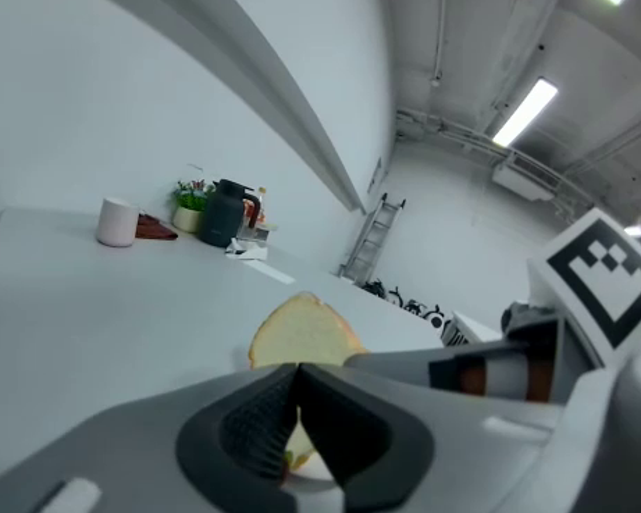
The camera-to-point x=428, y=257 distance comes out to eleven feet.
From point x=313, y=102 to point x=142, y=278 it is three feet.
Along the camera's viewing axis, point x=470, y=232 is eleven feet out.
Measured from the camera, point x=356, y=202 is nine feet away.
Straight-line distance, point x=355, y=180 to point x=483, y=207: nine feet.
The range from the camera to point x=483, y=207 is eleven feet.
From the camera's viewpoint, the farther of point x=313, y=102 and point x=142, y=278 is point x=313, y=102.
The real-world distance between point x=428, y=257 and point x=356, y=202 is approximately five feet.
